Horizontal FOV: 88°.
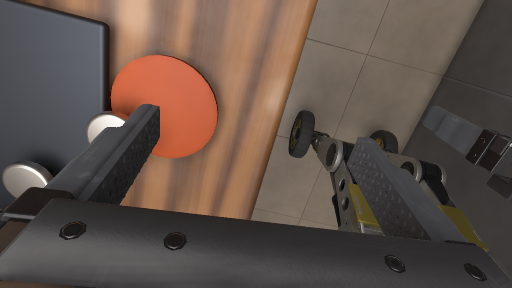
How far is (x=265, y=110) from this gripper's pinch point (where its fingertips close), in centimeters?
13.1

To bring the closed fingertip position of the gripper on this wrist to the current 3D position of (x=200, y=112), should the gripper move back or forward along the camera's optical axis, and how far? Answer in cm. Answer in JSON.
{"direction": "forward", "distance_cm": 12.0}

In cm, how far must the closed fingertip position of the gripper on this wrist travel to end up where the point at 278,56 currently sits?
13.2

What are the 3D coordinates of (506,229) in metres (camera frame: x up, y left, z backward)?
(-0.238, -0.696, -0.742)

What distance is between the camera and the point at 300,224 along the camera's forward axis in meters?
1.511

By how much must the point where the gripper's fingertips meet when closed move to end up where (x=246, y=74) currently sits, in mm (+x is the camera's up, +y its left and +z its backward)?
(65, 12, -112)

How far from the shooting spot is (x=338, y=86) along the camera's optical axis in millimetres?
1178

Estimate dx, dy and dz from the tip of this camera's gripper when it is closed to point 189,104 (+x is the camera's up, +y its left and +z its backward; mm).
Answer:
(36, 69, -117)

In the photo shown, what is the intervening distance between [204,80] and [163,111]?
0.055 meters

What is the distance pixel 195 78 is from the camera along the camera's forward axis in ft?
0.848

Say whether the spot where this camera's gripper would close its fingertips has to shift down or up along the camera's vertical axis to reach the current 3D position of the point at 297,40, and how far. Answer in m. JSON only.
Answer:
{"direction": "up", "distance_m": 0.093}

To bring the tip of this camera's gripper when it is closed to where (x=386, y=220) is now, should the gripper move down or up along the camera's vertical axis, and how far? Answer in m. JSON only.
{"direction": "down", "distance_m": 0.037}

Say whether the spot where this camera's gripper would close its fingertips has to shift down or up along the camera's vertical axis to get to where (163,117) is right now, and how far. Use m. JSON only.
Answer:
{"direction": "up", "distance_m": 0.023}

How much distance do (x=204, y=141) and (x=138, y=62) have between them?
0.326 ft

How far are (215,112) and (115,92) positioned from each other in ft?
0.332

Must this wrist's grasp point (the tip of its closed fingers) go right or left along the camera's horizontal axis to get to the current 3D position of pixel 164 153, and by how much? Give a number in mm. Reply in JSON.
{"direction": "left", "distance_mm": 103}

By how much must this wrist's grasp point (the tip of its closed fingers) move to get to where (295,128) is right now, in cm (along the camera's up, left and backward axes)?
(6.7, -17.9, -107.4)

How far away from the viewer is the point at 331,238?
0.066 metres

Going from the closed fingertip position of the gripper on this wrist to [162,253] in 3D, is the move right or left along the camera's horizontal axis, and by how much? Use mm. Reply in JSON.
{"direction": "left", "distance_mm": 21}

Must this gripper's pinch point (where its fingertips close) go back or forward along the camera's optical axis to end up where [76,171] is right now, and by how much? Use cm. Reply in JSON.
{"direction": "back", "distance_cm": 6.5}
